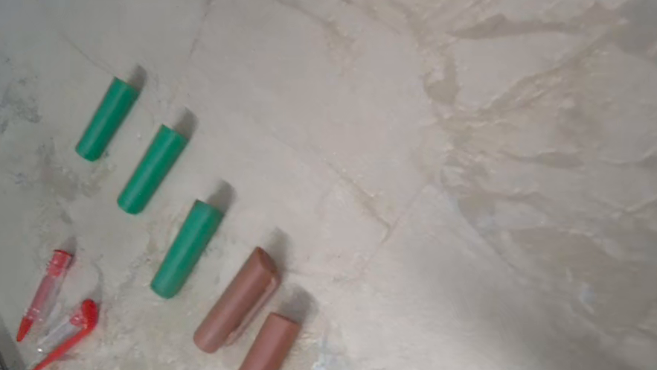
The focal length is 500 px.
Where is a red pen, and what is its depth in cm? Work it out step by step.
Location: (60, 261)
Opposite edges: (28, 333), (66, 251)
Size in the image = sqrt((66 - 28)**2 + (333 - 251)**2) = 90 px
Real size ~ 4.6 cm
Depth = focal length * real size / size in the image = 500 * 4.6 / 90 = 25.6 cm
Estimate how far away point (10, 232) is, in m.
0.29
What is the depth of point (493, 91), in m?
0.17
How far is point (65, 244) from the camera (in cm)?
26.5
